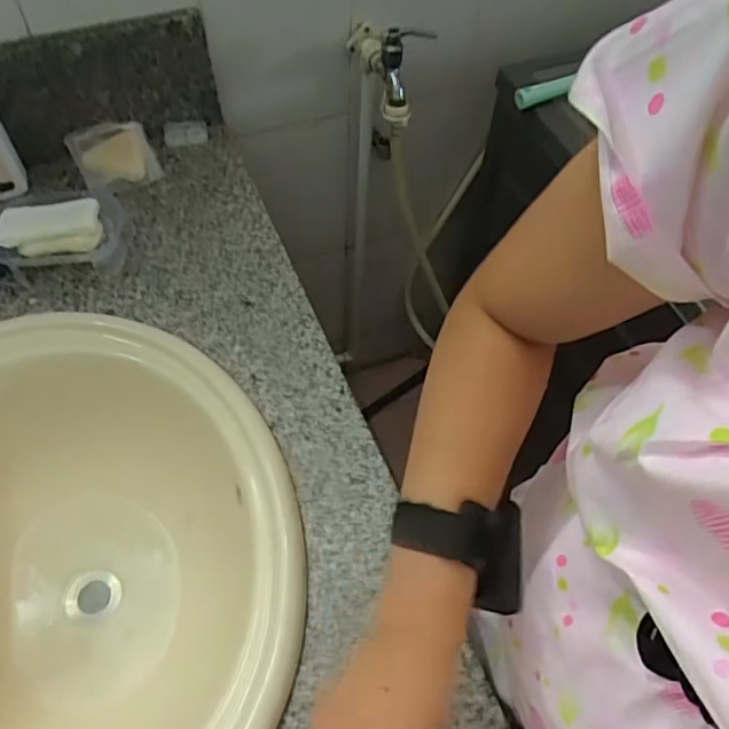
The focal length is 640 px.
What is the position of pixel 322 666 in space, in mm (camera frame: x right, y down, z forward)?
(-34, 248, 526)

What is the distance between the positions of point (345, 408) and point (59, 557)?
13.53 inches

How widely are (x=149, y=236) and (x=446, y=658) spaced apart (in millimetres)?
593

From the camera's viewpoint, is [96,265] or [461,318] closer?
[461,318]

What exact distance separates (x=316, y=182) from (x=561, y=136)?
0.381m

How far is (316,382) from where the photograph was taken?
66.9 centimetres

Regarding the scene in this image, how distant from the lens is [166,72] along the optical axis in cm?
77.5

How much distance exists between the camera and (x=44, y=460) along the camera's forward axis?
67.7 cm

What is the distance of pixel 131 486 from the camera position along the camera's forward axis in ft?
2.305

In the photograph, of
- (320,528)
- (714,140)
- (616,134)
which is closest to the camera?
(714,140)

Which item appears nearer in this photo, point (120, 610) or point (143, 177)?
point (120, 610)

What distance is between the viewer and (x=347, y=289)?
129.7cm

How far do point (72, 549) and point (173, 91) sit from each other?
0.555 m

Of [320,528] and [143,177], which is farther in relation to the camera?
[143,177]

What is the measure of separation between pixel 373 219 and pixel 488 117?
0.846ft

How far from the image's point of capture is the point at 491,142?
0.948 meters

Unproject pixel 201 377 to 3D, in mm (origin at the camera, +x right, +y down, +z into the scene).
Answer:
(-167, 13, 654)

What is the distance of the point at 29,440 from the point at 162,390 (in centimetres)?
14.5

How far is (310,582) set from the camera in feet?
1.848

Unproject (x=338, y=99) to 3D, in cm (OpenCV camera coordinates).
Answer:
(-3.6, -36.6, 88.1)

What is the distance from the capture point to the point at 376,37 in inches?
33.09

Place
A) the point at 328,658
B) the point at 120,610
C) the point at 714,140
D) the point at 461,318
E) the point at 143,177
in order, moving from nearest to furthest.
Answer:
1. the point at 714,140
2. the point at 461,318
3. the point at 328,658
4. the point at 120,610
5. the point at 143,177

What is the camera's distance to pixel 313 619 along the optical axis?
0.547 metres
